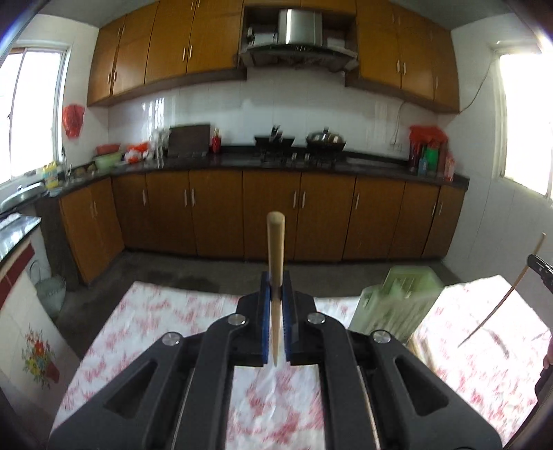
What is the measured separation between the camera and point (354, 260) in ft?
5.380

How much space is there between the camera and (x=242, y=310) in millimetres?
87

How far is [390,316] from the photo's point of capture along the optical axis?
0.256m

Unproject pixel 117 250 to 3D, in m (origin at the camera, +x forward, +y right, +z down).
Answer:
(1.455, -1.362, 0.213)

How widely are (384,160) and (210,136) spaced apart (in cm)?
161.8

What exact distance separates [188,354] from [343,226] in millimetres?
1476

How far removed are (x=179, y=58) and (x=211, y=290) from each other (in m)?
1.736

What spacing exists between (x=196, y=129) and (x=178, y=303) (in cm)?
168.6

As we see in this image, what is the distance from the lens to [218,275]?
145.1 centimetres

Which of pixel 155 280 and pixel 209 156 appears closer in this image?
pixel 155 280

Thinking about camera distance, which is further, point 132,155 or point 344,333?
point 132,155

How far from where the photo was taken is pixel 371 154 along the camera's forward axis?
1.743 metres

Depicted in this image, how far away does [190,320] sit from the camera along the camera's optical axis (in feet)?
1.169

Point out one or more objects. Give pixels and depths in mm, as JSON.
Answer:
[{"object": "wooden chopstick", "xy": [275, 262], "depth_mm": 98}, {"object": "bench", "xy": [145, 332], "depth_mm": 306}, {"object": "pale green utensil holder", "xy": [397, 305], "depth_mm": 242}]

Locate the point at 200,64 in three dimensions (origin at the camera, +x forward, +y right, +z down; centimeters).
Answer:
(115.6, -54.4, -117.9)

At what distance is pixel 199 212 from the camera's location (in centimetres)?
141.4

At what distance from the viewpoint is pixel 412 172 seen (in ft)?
4.892

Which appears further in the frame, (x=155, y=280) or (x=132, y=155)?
(x=132, y=155)
